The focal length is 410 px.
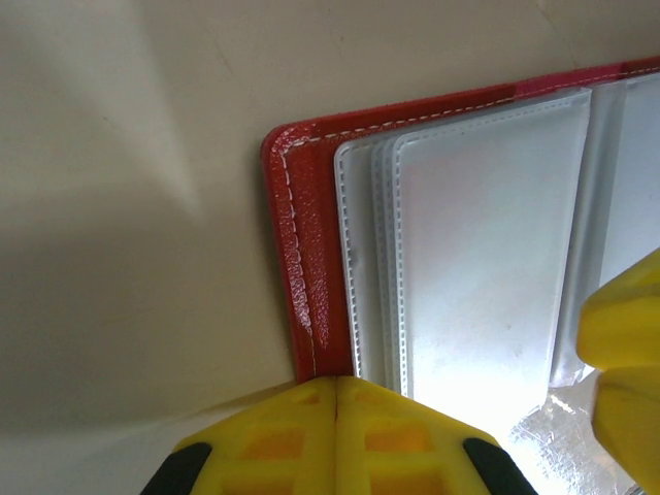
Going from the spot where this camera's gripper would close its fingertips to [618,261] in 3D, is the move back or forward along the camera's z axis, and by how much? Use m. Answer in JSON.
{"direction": "forward", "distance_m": 0.037}

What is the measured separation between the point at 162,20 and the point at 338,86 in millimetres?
30

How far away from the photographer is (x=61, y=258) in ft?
0.199

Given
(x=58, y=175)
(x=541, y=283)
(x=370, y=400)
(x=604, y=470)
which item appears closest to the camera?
(x=58, y=175)

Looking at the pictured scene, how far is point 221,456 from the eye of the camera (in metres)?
0.060

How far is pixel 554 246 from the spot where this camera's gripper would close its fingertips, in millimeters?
71

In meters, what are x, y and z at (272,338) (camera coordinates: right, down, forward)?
(-0.012, 0.019, 0.084)

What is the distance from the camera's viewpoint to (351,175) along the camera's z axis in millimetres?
75

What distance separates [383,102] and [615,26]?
0.245 ft

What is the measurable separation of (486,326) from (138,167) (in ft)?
0.290

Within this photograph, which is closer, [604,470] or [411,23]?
[411,23]

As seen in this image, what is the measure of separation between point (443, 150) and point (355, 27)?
0.028 metres

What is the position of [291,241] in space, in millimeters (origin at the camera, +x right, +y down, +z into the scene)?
(-7, -1, 75)

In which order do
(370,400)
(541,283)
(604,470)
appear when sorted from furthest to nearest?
1. (604,470)
2. (541,283)
3. (370,400)

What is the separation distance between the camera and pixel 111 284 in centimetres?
6.6

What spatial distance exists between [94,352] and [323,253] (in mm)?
43

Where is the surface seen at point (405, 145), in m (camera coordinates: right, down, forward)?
(0.014, -0.019, 0.075)

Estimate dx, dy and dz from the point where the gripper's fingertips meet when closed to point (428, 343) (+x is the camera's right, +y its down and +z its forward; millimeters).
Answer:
(22, -12, 2)

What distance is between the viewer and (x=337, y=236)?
7.9 cm

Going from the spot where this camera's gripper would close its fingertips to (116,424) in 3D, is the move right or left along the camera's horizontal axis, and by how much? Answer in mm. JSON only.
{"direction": "left", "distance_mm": 41}

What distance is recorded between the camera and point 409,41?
7.7cm

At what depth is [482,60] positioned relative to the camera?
87 millimetres

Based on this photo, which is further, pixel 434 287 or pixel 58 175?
pixel 434 287

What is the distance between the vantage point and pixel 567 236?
111 mm

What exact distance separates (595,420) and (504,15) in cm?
8.2

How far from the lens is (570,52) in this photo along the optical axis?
3.91 inches
